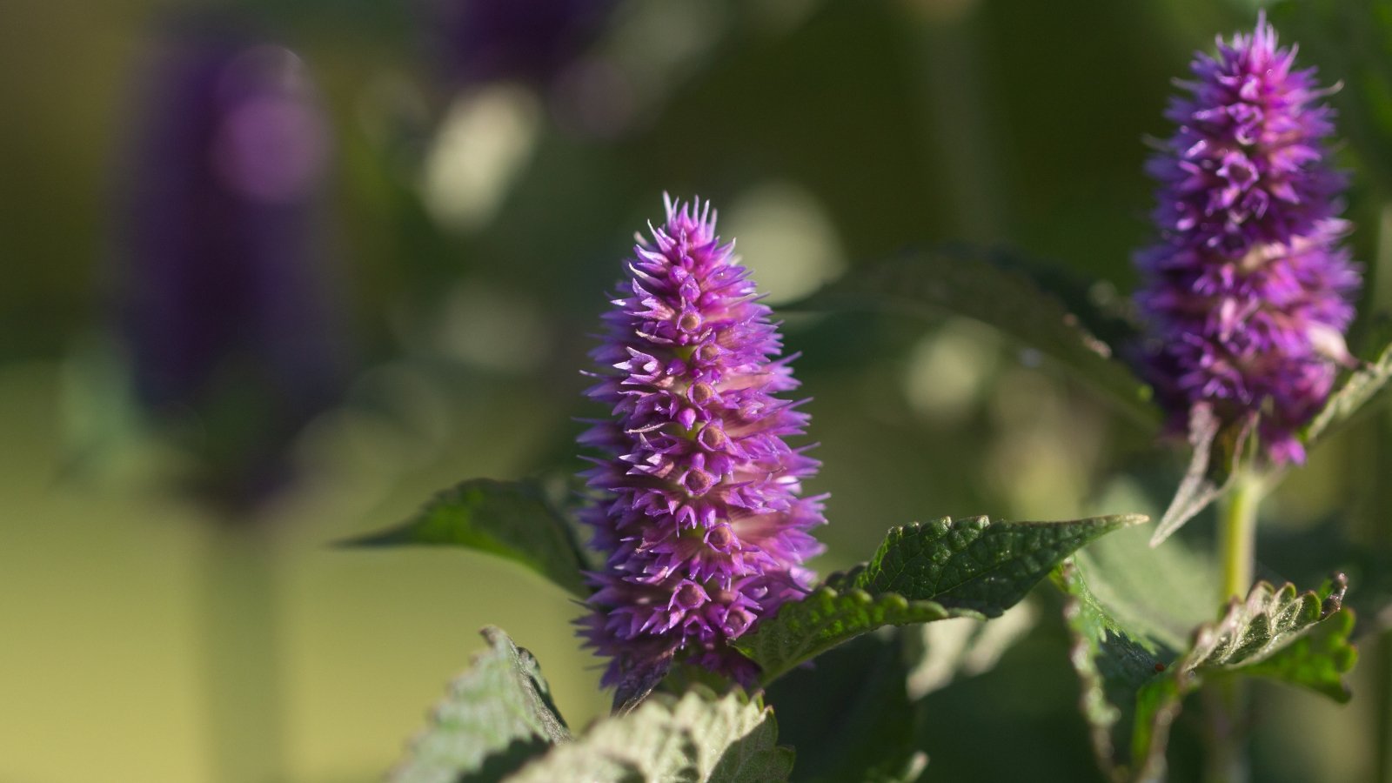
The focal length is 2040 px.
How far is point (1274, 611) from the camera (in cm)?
22.6
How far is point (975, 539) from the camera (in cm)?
22.1
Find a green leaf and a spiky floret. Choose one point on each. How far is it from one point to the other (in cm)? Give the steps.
Green leaf: at (923, 583), depth ~ 22.4 cm
Spiky floret: at (693, 458), depth ~ 22.2 cm
Gap across the image ~ 2.9 cm
Depth gap = 22.4 - 22.2 = 0.2 cm
Total distance = sqrt(gap across the image**2 + depth gap**2) = sqrt(2.9**2 + 0.2**2) = 2.9 cm
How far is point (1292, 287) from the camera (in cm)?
24.8
